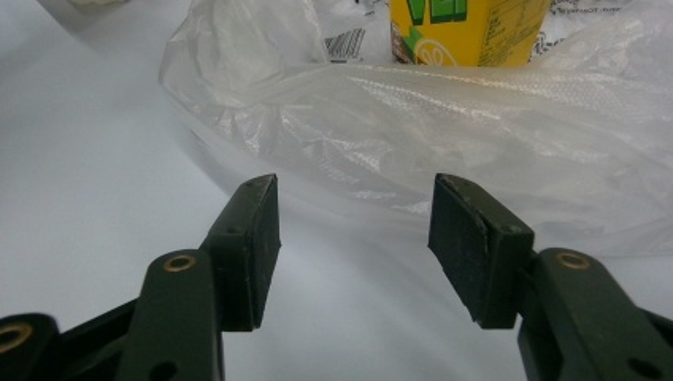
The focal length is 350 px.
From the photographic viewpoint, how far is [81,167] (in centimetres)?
22.2

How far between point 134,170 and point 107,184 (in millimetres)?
18

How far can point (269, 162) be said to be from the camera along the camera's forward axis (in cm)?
19.0

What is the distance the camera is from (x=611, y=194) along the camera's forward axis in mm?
143

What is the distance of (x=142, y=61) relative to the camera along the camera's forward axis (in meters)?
0.26

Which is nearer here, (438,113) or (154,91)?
(438,113)

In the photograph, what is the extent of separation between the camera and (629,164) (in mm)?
146

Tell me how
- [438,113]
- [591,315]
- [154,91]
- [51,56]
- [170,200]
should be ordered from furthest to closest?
[51,56] → [154,91] → [170,200] → [438,113] → [591,315]

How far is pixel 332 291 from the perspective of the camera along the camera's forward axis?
5.98 inches

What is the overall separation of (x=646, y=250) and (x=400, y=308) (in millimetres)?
98

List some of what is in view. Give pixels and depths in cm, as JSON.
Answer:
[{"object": "carton", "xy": [467, 32], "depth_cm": 14.3}]

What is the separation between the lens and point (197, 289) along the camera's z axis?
0.203ft

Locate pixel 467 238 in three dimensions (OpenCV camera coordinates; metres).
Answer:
(0.031, 0.012, 0.082)

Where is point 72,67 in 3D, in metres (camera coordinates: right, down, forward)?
(-0.217, -0.101, 0.281)

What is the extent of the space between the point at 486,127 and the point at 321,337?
12.2cm

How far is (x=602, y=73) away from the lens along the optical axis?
16.3 cm

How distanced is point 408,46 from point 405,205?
0.290 ft

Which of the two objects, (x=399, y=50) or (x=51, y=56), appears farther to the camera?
(x=51, y=56)
